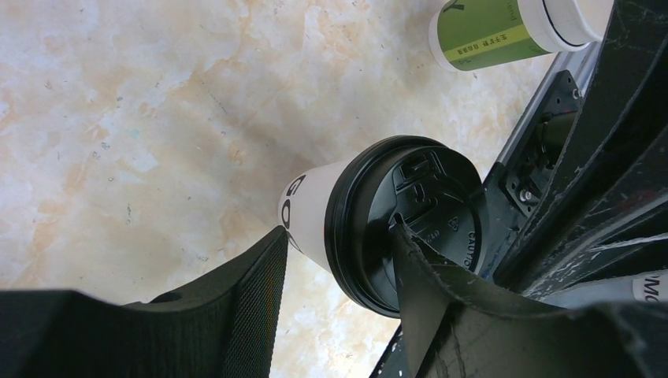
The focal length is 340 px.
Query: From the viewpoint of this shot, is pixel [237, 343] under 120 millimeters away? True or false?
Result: True.
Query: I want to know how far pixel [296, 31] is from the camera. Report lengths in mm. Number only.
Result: 252
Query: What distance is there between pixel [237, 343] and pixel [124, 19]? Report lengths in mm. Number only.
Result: 207
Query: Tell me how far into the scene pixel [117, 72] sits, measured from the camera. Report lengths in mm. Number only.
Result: 195
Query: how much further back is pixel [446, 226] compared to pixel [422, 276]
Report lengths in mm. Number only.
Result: 71
